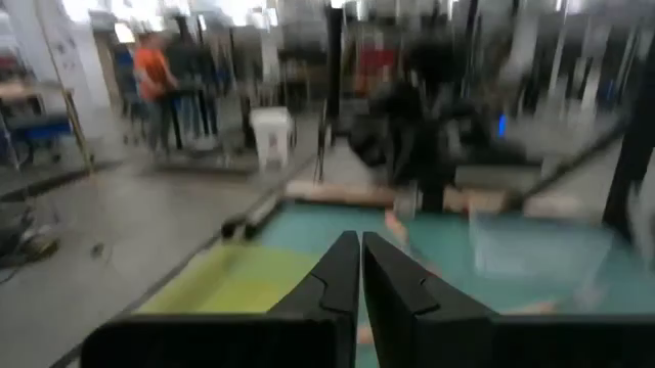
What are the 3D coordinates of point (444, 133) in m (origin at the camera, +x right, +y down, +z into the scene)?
(0.142, -0.067, 0.411)

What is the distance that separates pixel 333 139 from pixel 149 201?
280.4cm

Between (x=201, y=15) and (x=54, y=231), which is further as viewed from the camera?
(x=201, y=15)

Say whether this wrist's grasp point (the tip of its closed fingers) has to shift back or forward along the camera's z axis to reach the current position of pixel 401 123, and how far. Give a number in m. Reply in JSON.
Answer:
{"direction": "forward", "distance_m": 0.308}

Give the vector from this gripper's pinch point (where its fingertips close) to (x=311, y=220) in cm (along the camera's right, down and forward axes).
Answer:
(-5.3, 5.8, 66.5)

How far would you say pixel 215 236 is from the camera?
2.638m

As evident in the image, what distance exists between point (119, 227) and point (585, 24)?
5799 millimetres

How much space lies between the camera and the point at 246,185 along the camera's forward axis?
3676 millimetres

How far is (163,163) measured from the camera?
4.571m

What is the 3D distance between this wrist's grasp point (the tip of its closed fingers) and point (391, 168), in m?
0.311

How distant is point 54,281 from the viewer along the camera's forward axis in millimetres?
2145

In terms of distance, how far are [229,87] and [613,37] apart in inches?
208.92

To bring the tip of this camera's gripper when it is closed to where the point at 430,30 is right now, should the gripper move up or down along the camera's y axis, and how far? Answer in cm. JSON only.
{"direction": "up", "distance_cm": 22.0}

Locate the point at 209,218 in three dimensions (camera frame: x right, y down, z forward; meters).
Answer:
(-1.075, 0.276, 2.940)

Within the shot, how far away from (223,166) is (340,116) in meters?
3.440

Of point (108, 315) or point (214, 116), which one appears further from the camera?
point (214, 116)

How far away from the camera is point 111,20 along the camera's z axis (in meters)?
4.888

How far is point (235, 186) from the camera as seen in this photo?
3653 millimetres

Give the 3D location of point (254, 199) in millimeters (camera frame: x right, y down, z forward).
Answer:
(-756, 126, 3306)

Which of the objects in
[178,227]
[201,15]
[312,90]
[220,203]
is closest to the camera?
[178,227]

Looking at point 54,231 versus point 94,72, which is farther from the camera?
point 94,72

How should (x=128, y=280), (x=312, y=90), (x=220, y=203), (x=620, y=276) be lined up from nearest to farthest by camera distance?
(x=620, y=276) < (x=128, y=280) < (x=220, y=203) < (x=312, y=90)

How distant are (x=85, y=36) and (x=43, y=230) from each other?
3615mm

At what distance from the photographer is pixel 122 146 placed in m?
5.388

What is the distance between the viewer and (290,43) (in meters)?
5.323

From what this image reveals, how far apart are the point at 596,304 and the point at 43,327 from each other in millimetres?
2389

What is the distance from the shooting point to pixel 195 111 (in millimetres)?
5048
